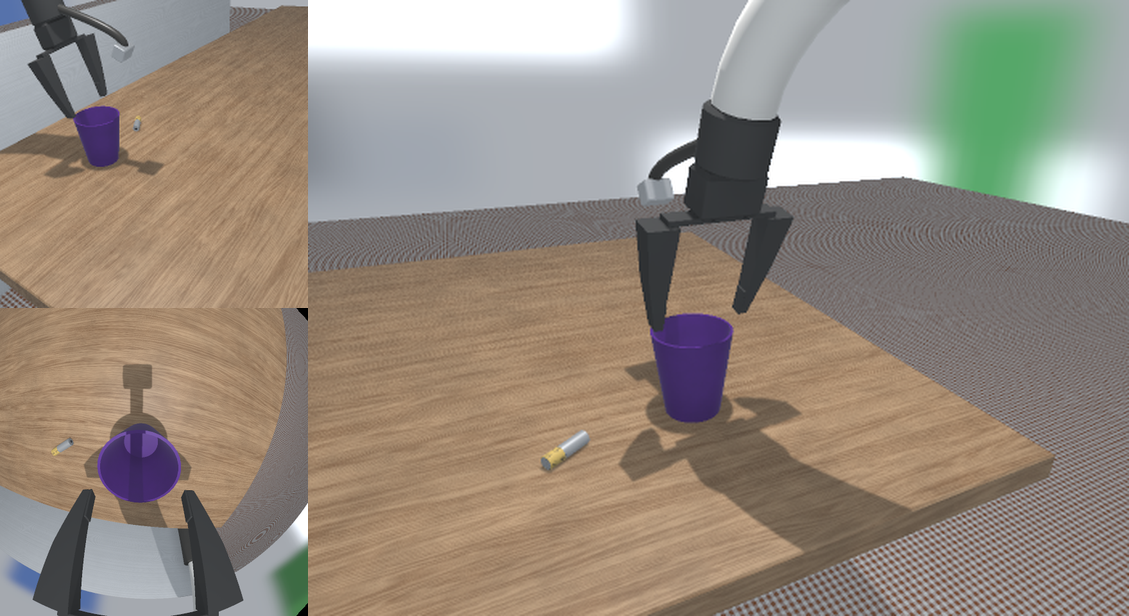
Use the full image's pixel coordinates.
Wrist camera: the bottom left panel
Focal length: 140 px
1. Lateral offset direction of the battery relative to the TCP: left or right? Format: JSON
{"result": "left"}
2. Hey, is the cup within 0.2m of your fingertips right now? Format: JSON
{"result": true}
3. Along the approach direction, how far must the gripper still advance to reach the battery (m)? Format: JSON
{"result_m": 0.10}
